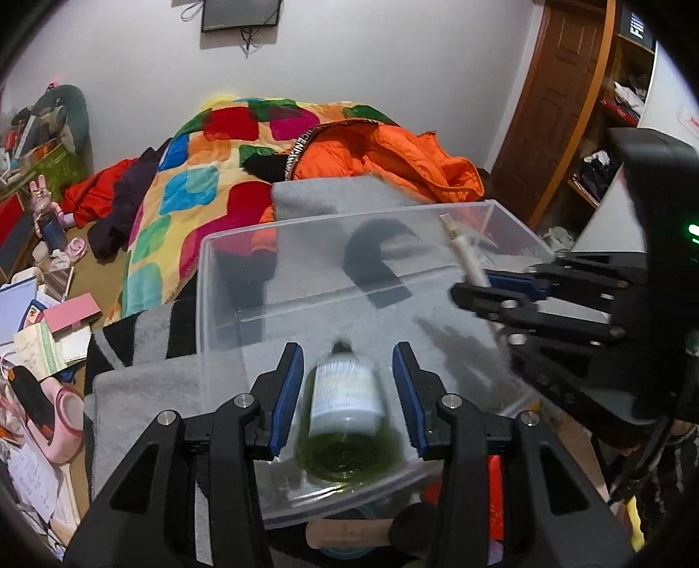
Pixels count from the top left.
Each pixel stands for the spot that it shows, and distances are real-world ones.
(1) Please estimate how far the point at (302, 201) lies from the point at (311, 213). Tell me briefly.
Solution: About 0.02 m apart.
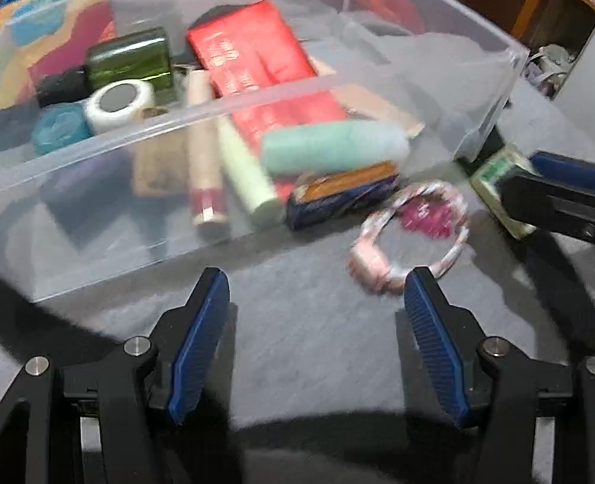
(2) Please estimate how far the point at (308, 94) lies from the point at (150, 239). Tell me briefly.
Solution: About 0.08 m apart.
